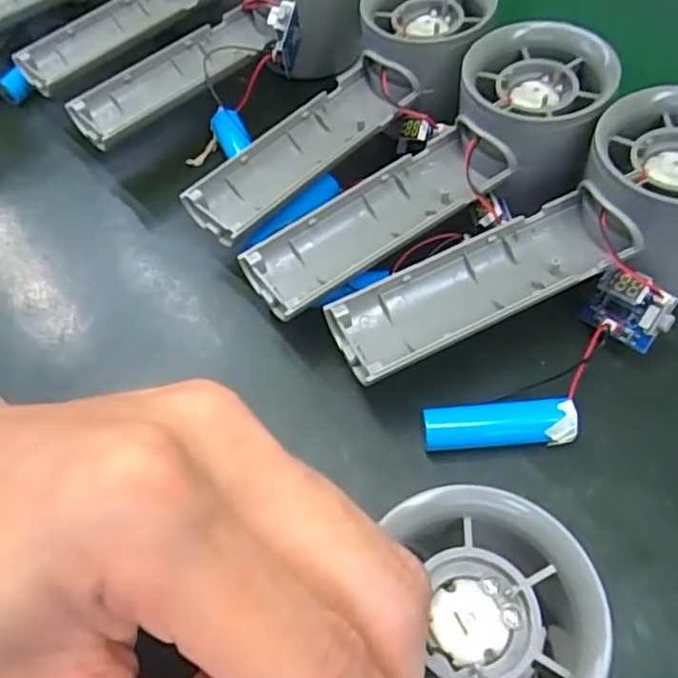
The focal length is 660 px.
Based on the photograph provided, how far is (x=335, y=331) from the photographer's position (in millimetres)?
234

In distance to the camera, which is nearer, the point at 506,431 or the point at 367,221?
the point at 506,431

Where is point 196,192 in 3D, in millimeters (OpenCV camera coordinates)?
(-57, -59, 267)

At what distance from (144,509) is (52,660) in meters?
0.038

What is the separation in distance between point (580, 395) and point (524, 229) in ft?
0.211

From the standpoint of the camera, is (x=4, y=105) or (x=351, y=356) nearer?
(x=351, y=356)

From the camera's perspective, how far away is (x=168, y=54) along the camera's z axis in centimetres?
31.7

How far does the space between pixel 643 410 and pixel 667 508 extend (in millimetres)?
35

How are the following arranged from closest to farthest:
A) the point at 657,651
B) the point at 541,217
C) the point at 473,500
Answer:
the point at 473,500 < the point at 657,651 < the point at 541,217

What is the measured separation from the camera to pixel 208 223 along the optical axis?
0.869ft

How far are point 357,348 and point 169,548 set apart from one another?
14.0 cm

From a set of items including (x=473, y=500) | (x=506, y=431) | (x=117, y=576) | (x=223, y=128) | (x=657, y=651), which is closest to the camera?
(x=117, y=576)

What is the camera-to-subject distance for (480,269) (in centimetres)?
24.0

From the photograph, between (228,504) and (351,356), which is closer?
(228,504)

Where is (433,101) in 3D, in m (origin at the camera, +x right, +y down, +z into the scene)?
(0.042, -0.104, 0.289)

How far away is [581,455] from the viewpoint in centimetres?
22.3

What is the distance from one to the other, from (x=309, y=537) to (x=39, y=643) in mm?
46

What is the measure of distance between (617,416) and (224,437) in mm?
166

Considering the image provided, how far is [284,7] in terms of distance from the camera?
0.943ft

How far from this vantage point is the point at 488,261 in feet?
0.792

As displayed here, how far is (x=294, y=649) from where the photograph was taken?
0.100m

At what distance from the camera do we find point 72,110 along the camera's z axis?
0.298 metres

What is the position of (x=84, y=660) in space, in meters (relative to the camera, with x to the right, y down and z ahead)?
(-0.043, 0.055, 0.112)
